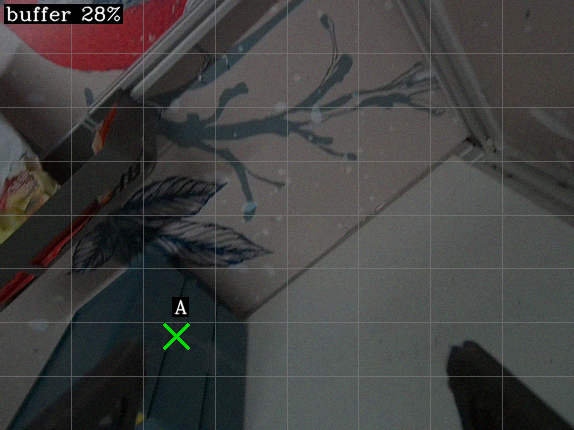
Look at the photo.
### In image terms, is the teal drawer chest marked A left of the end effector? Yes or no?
yes

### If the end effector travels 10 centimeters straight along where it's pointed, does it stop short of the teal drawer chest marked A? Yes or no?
yes

